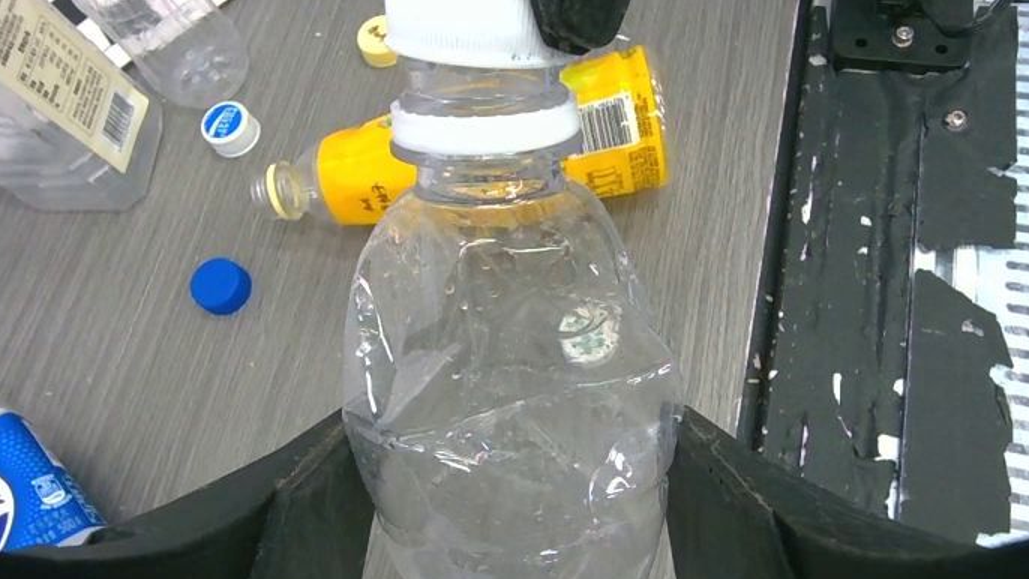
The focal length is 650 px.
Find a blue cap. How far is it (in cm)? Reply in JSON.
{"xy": [221, 279], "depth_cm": 35.2}
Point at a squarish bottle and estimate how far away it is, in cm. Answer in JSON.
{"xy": [512, 384], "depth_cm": 10.3}
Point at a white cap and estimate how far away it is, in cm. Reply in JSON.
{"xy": [230, 126], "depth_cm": 38.1}
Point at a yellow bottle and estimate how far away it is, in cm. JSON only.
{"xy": [348, 176], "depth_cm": 31.8}
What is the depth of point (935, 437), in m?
0.287
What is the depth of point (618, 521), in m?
0.118
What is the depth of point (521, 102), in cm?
9.4
